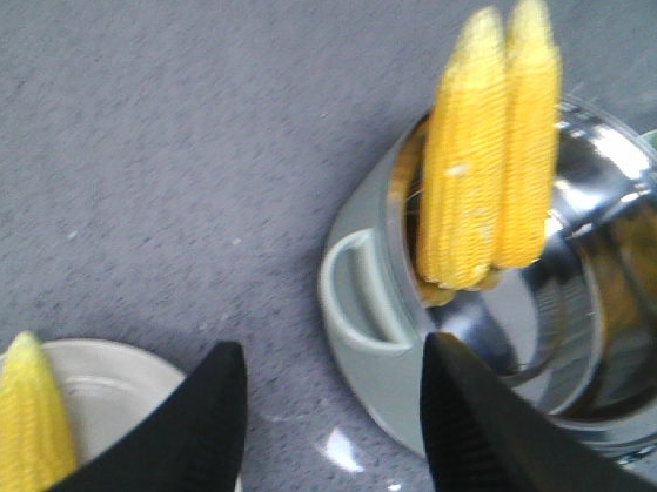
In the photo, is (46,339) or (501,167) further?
(46,339)

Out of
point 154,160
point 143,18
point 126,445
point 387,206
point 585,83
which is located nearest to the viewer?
point 126,445

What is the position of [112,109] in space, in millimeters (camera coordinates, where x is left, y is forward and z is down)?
(171, 462, -108)

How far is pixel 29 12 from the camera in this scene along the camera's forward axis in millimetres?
477

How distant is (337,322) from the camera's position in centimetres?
30.6

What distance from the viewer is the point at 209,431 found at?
87 millimetres

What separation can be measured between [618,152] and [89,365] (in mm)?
382

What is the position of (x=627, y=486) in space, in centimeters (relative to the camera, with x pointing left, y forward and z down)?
(-3.4, 6.8, 2.8)

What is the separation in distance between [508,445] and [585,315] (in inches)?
16.16

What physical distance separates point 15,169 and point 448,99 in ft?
1.01

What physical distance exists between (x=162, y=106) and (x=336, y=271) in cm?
24.2

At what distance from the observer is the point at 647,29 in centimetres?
72.0

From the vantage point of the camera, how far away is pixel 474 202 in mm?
347

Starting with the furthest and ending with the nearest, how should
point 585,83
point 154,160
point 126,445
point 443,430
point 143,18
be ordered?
1. point 585,83
2. point 143,18
3. point 154,160
4. point 443,430
5. point 126,445

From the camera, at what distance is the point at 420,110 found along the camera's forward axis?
1.815ft

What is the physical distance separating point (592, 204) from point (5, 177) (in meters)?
0.43

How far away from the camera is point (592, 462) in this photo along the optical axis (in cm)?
7.4

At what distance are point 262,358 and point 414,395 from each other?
12.3cm

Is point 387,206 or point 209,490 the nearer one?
point 209,490

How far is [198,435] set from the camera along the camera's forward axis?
8.1cm

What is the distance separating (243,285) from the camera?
431mm

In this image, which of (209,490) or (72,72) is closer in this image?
(209,490)

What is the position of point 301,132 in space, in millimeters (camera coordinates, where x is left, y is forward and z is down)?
(24, 505, -99)
